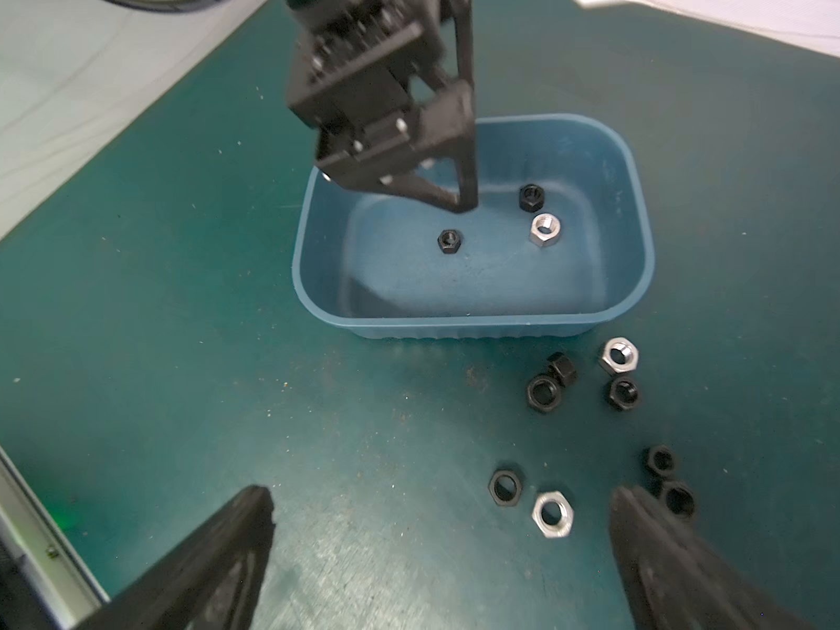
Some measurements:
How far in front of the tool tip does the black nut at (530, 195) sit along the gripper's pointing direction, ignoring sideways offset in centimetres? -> 28.2 cm.
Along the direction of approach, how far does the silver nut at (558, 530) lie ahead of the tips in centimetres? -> 8.6 cm.
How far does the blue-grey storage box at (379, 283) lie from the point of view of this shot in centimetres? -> 31.8 cm.
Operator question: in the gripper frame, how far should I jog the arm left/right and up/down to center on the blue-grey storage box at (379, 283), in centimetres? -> 5.0 cm left, then 3.5 cm down.
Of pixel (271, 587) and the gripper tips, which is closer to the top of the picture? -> The gripper tips.
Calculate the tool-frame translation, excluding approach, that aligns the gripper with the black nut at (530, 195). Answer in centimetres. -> 8.9 cm right, then 2.7 cm up.
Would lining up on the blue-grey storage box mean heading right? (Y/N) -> N.
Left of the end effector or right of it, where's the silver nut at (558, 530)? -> Right.
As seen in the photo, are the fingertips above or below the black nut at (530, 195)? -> Below.
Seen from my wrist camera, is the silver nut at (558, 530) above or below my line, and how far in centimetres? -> 13.9 cm down.
